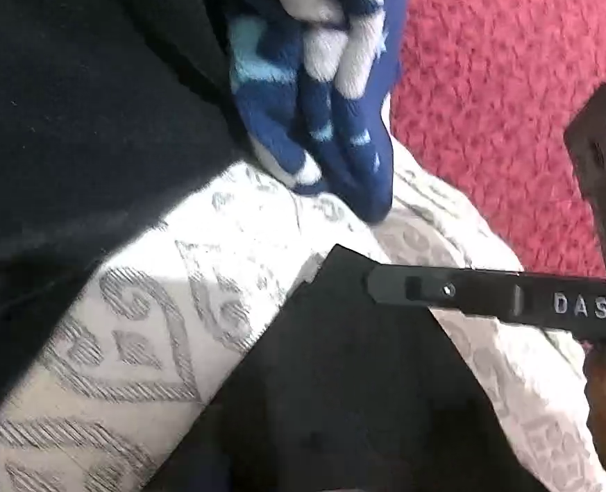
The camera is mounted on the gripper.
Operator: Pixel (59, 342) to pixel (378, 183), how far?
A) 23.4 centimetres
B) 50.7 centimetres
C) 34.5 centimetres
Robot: A)
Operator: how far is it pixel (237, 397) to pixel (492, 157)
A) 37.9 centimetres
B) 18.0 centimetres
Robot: A)
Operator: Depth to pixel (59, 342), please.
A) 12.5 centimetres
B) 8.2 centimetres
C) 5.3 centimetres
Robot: A)
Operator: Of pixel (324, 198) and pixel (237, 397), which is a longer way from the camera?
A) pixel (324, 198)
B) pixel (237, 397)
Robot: A)
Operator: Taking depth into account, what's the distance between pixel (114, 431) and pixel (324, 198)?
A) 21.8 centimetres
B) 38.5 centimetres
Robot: A)
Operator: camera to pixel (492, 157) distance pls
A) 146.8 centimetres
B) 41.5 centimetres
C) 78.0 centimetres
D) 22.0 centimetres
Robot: B)
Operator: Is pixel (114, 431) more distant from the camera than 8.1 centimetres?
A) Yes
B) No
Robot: A)
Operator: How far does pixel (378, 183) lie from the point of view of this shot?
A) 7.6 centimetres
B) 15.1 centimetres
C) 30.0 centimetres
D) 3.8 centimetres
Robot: C)
